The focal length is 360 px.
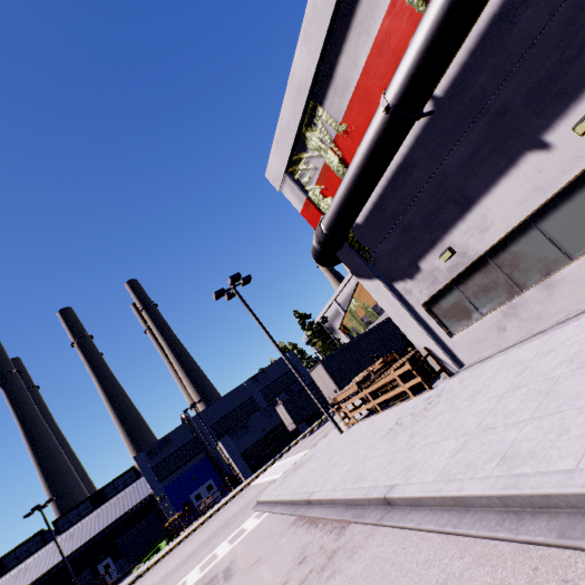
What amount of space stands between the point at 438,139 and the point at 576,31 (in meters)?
3.26

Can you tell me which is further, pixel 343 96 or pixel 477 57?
pixel 343 96

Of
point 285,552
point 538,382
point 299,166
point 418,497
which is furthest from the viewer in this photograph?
point 299,166

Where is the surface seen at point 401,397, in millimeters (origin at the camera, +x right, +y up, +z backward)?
(4395, -4202, -14110)

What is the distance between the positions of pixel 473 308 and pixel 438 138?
5.12 meters

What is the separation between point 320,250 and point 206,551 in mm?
15650

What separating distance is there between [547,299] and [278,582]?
918cm

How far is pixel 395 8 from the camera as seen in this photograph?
885 centimetres

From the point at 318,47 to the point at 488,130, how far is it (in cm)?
572

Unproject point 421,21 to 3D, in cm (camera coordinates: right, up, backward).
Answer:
(269, 560, -744)

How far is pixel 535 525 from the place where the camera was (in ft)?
11.8

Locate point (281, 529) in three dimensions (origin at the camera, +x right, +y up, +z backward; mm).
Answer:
(-324, -7347, -10900)

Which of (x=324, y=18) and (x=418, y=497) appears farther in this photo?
(x=324, y=18)

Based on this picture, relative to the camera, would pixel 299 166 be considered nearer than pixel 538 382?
No

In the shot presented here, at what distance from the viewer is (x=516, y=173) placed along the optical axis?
8.33m

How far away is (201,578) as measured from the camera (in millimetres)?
12755

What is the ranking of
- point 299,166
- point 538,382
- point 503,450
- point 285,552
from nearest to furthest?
point 503,450
point 538,382
point 285,552
point 299,166

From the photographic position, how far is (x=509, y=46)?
742 cm

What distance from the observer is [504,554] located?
144 inches

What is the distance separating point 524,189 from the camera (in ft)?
27.4

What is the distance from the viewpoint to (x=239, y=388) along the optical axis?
1966 inches

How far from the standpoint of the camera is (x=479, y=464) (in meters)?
5.12

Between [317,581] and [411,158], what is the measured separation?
1025 cm
